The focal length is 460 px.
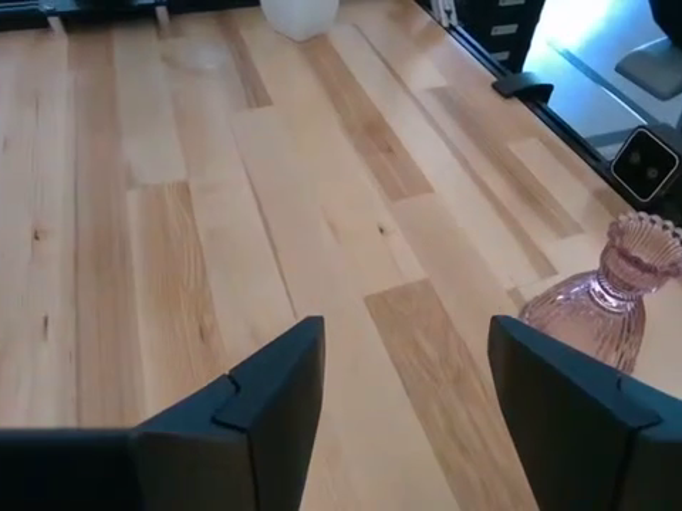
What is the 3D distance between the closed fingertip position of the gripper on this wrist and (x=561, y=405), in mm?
42

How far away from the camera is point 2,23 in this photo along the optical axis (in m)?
0.514

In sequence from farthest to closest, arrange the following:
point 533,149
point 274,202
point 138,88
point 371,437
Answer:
point 138,88 → point 533,149 → point 274,202 → point 371,437

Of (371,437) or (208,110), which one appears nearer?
(371,437)

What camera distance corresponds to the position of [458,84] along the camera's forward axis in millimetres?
476

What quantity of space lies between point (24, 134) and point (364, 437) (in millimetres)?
380

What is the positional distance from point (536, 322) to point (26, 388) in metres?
0.293

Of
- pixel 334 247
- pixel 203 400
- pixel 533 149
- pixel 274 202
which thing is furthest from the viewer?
pixel 533 149

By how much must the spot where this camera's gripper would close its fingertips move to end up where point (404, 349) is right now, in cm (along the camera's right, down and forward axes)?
(2.2, 3.6, 16.6)

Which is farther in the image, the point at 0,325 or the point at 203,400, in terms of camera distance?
the point at 0,325

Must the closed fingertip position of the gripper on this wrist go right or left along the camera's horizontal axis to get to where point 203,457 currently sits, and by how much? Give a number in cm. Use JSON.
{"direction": "left", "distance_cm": 3.1}

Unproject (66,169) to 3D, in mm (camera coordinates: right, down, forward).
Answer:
(-216, -68, 375)

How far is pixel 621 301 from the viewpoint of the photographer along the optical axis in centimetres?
22.8

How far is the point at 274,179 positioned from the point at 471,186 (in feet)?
0.522

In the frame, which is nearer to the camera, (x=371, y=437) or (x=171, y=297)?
(x=371, y=437)

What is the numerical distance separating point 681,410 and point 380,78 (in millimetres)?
467

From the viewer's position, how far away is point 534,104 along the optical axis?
0.456 m

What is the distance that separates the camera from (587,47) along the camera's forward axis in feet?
7.123

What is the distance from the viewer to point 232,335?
280 mm

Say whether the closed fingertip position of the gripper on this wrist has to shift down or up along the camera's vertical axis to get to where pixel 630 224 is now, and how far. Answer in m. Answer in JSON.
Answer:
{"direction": "up", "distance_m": 0.035}

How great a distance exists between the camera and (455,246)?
329 mm

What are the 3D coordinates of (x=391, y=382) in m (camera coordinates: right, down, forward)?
(0.029, 0.073, 0.261)

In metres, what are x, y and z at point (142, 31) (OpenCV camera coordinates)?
(-0.223, -0.253, 0.533)

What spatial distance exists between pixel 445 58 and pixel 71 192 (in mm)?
394

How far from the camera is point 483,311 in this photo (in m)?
0.293

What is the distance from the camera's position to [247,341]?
27.8 centimetres

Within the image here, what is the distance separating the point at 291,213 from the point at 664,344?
26.6cm
